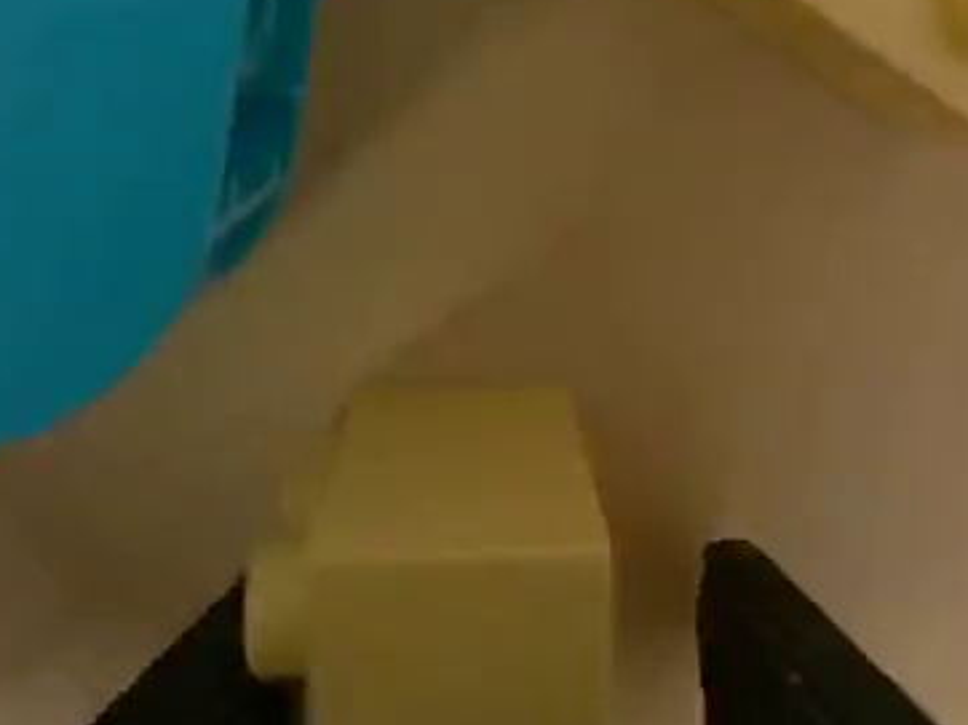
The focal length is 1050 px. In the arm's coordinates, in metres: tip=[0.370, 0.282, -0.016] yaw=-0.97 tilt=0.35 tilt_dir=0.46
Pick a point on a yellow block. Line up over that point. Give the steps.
Yellow block: pixel (458, 646)
Where the gripper would land: (509, 605)
Offset right in the picture ~ -0.005 m
Offset up in the picture ~ 0.012 m (as if seen from straight overhead; perspective puts the point's pixel below the landing spot)
Picture right, in the arm's axes = (cos(yaw), sin(yaw)) = (cos(-0.97), sin(-0.97)) = (0.565, -0.825)
Picture up, in the arm's axes = (-sin(yaw), cos(yaw)) = (0.825, 0.565)
Move = offset right * picture right + offset up * picture up = -0.005 * (0.565, -0.825) + 0.012 * (0.825, 0.565) = (0.007, 0.011) m
Goal = tip + move = (0.370, 0.282) + (0.007, 0.011) = (0.377, 0.293) m
Distance to move = sqrt(0.007**2 + 0.011**2) = 0.013 m
Already lined up (within 0.02 m)? 0.013 < 0.02, so yes
